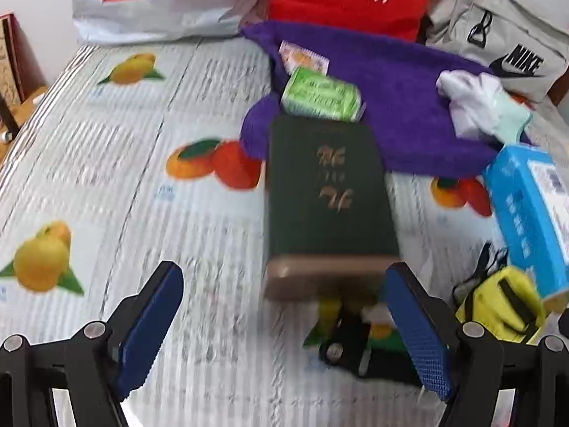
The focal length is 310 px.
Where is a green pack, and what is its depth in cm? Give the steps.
Location: (322, 94)
Endpoints: (285, 86), (362, 113)
Size in pixels = sqrt((362 - 285)**2 + (113 - 86)**2) = 82 px
Real size ~ 8.0 cm
Distance = focal length * real size / size in pixels = 310 * 8.0 / 82 = 30.2 cm
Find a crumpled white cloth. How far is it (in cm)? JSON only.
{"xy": [474, 100], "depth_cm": 29.2}
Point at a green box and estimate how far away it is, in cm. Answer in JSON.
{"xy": [326, 197], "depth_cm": 18.4}
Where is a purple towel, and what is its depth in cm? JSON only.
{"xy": [395, 94], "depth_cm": 35.7}
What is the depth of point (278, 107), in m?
0.26
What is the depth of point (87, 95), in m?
0.29
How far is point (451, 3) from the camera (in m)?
0.38
